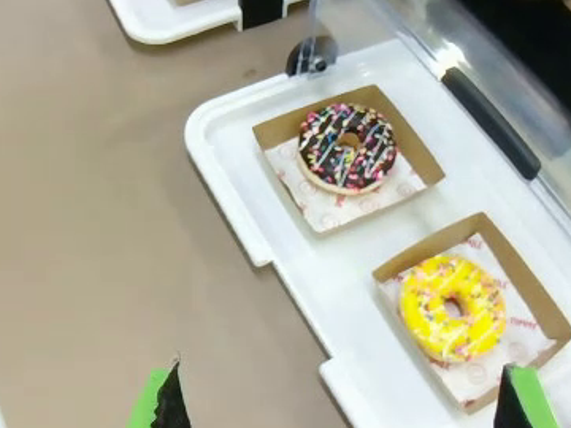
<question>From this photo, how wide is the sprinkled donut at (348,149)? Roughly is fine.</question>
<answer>9 cm</answer>
